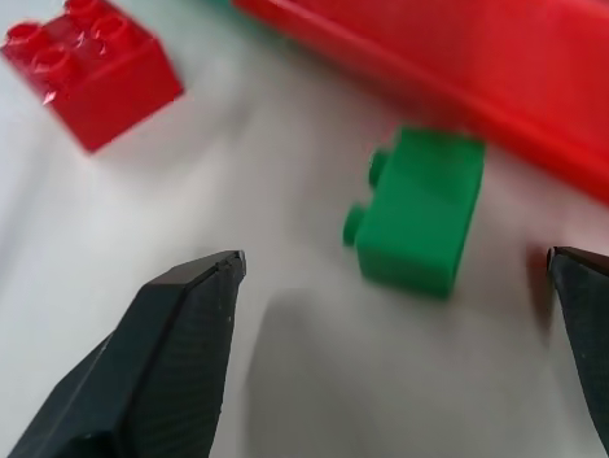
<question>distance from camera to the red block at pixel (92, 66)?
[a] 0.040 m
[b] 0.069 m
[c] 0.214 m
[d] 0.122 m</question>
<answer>[d]</answer>
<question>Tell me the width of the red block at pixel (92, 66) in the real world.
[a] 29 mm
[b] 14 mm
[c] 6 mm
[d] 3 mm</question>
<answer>[a]</answer>
